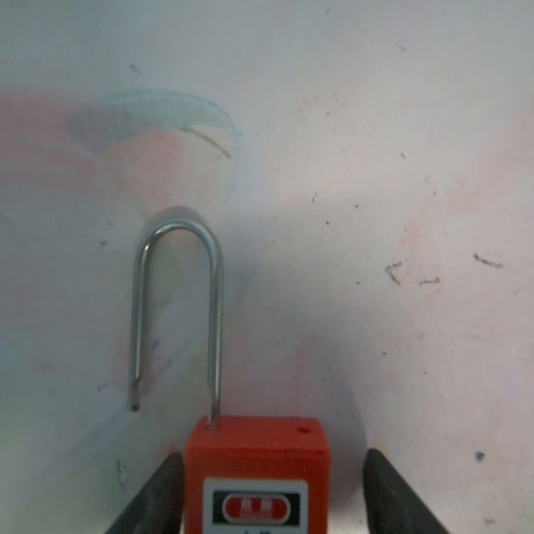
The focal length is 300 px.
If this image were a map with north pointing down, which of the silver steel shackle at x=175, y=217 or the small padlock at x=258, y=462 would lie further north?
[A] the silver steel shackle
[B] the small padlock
B

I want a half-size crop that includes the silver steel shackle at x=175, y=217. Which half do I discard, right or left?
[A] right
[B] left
A

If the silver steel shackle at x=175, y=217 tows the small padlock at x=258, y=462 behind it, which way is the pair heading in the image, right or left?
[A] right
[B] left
B

